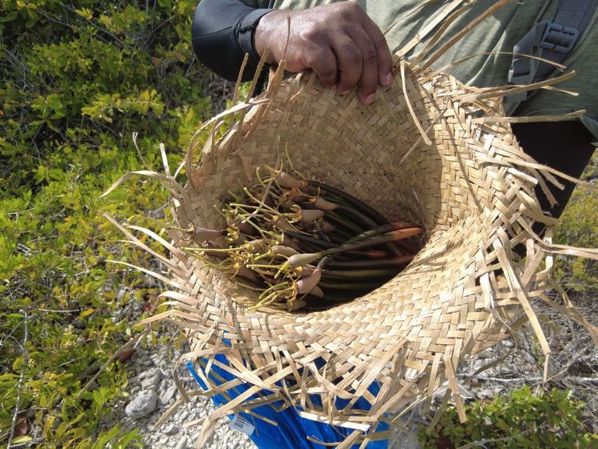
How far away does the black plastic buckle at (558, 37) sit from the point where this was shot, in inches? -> 22.1 in.
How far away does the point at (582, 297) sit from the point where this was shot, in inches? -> 31.9 in.
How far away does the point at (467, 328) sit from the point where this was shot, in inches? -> 18.5 in.
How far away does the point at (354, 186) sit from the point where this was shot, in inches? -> 26.8 in.
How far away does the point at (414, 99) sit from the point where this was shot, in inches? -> 23.1 in.
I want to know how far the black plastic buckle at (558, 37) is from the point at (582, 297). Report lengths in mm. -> 415 mm.
